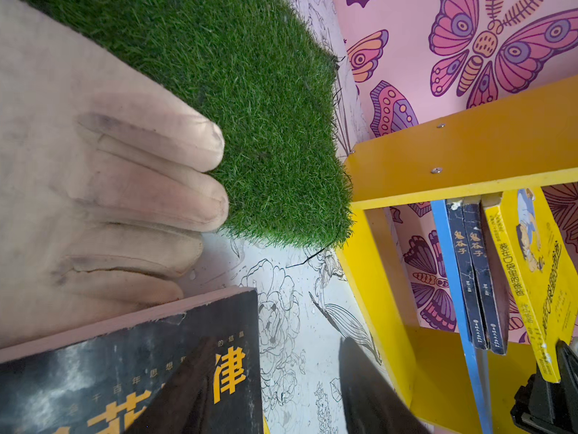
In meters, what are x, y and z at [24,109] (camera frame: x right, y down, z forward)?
(-0.112, -0.042, 0.095)

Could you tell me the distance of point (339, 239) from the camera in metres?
0.292

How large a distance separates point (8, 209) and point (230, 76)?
16.3 centimetres

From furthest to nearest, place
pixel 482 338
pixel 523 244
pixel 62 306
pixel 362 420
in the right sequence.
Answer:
1. pixel 482 338
2. pixel 523 244
3. pixel 62 306
4. pixel 362 420

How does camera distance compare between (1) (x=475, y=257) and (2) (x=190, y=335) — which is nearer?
(2) (x=190, y=335)

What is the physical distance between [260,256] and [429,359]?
0.572 meters

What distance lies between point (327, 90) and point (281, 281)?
25.4 centimetres

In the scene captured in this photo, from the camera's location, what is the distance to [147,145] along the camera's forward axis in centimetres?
12.6

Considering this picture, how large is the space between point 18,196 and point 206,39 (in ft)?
0.509

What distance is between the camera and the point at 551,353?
10.83 inches

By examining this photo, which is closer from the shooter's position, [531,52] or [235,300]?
[235,300]

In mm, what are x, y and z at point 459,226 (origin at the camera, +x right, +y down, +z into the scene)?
(174, 9, 260)

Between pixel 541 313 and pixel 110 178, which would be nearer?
pixel 110 178

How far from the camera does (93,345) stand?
0.105 metres

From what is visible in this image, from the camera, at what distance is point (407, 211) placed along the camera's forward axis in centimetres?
62.9

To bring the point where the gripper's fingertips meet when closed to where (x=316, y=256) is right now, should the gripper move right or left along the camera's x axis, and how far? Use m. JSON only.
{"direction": "right", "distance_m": 0.041}

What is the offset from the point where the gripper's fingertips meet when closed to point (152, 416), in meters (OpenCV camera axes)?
(-0.027, -0.004, -0.037)

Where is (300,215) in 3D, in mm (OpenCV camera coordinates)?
(10, -1, 248)

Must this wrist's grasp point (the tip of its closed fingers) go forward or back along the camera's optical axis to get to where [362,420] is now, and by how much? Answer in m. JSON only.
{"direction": "back", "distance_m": 0.018}

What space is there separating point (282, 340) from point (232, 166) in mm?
176

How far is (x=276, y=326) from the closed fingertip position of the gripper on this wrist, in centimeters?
16.7

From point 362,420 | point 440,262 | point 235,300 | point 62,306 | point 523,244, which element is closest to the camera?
point 362,420

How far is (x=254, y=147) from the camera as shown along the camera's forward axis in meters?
0.215

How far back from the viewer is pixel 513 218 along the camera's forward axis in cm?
24.3

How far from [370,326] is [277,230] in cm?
30.3

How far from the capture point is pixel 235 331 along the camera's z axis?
6.43 inches

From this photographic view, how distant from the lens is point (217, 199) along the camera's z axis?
161 millimetres
